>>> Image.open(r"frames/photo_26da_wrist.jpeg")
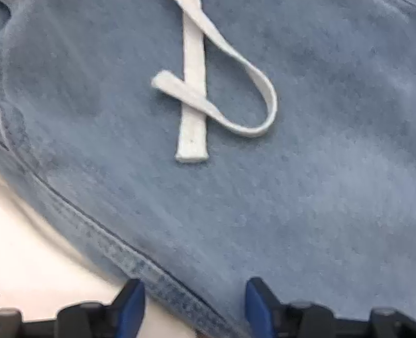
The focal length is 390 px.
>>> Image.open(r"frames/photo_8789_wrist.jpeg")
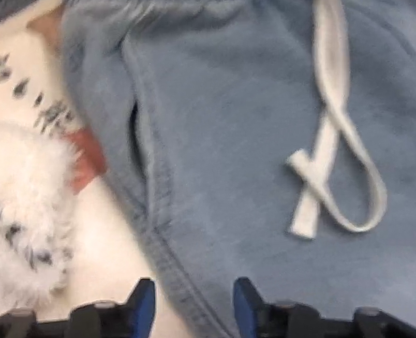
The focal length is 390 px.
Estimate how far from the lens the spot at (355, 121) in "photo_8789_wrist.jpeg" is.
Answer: 24.9cm.
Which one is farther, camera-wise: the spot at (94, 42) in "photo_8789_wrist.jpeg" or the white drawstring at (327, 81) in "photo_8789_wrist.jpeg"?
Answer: The white drawstring at (327, 81) in "photo_8789_wrist.jpeg".
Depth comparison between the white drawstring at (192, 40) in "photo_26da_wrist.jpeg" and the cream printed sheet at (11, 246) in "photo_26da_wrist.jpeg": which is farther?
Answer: The white drawstring.
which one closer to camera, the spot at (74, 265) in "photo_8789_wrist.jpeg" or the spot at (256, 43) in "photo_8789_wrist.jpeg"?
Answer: The spot at (74, 265) in "photo_8789_wrist.jpeg".
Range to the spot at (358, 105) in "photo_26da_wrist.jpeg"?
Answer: 20.3cm.
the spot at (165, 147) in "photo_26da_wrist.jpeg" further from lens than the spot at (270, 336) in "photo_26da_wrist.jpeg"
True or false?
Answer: True.
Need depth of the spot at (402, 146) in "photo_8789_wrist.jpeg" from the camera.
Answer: 24.6cm.
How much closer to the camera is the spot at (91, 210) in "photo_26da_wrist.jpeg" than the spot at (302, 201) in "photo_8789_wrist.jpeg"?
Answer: 5.4cm.
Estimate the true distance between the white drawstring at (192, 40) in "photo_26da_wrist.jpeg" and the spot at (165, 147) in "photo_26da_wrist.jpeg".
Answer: 6.6cm.
